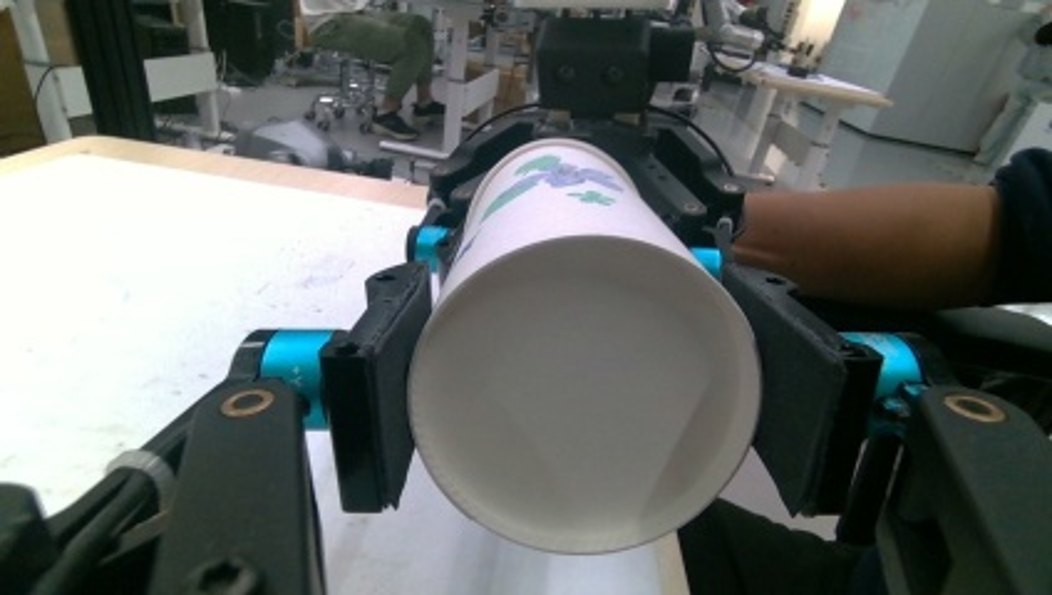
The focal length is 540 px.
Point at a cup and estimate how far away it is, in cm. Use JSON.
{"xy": [586, 368], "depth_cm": 8.0}
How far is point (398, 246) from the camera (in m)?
0.43
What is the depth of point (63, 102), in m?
1.73
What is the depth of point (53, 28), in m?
1.69
